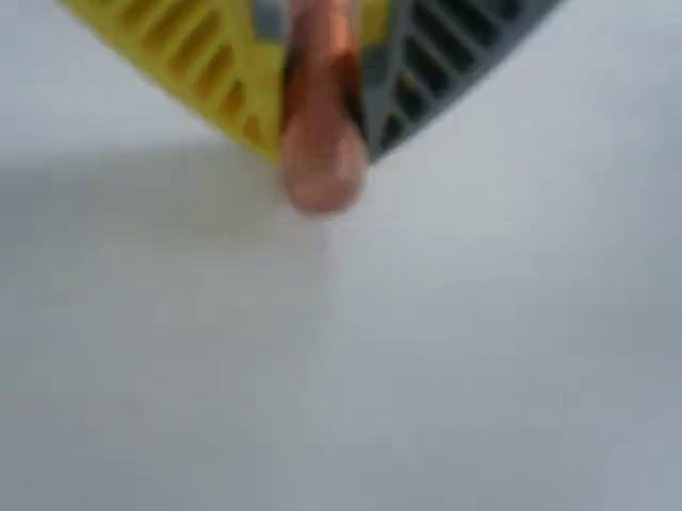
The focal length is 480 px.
**Please tell me the depth of the spot at column 94, row 50 as seen from the camera. (Unit: centimetres)**
12.3cm

